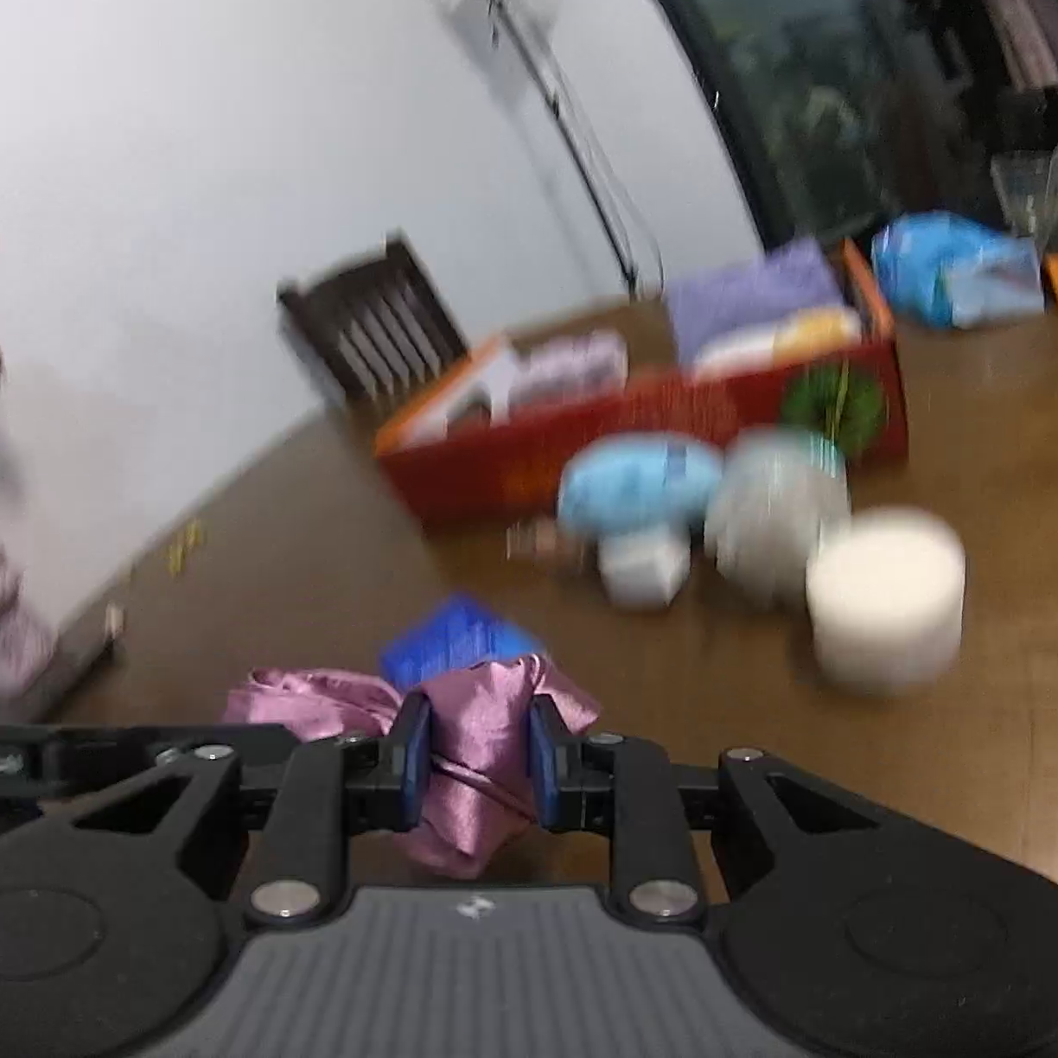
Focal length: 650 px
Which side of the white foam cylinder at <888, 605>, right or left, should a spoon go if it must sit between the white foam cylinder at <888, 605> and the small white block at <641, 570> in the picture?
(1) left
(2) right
1
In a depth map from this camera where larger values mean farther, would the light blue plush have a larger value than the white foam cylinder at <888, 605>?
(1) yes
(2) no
1
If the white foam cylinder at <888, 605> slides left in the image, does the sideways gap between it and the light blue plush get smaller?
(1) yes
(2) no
1
